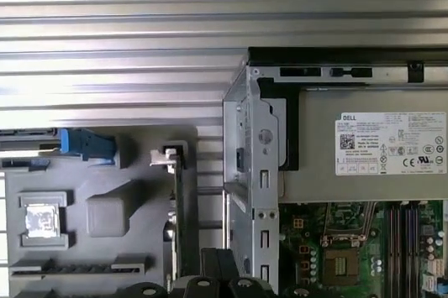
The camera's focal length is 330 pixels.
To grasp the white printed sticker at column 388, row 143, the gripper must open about 1.6 inches.
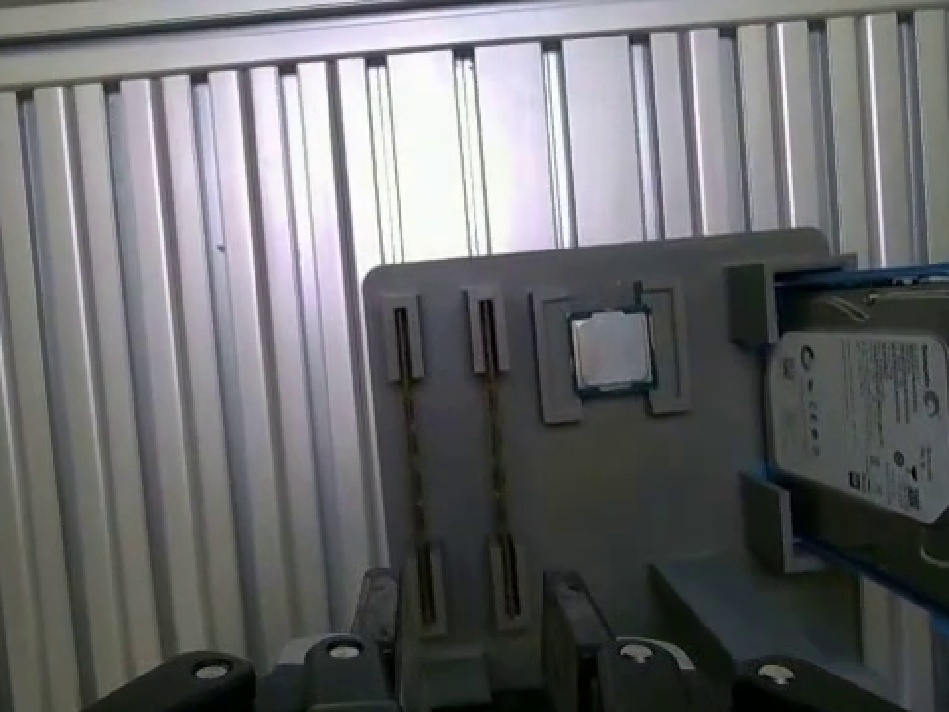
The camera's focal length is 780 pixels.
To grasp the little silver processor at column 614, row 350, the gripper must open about 1.4 inches.
